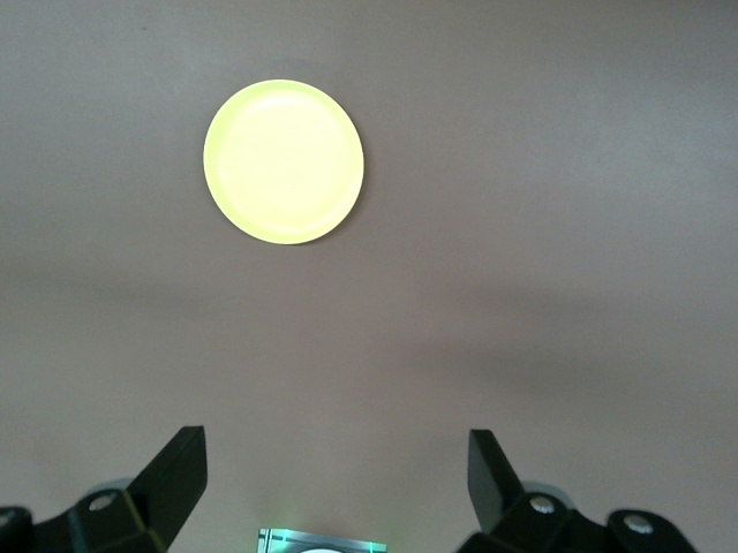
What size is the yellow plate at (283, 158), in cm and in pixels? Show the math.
Real size ≈ 18.7 cm
Edges: (283, 80), (283, 243)
Apparent size = 243 - 80 = 163 px
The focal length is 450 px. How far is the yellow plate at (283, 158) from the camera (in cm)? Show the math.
Depth = focal length * real size / apparent size = 450 * 18.7 / 163 = 51.6 cm
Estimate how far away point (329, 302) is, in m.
0.57
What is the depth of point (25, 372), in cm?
59.9
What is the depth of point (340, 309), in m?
0.58
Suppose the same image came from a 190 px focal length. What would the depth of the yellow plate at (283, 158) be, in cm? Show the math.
Depth = focal length * real size / apparent size = 190 * 18.7 / 163 = 21.8 cm
